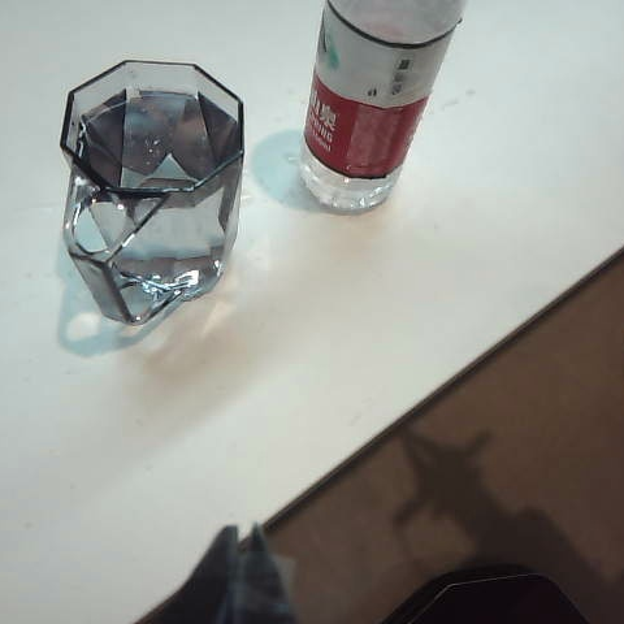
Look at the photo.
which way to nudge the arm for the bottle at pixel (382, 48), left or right Confirmed: right.
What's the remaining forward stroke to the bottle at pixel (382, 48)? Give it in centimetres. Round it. Estimated 24 centimetres.
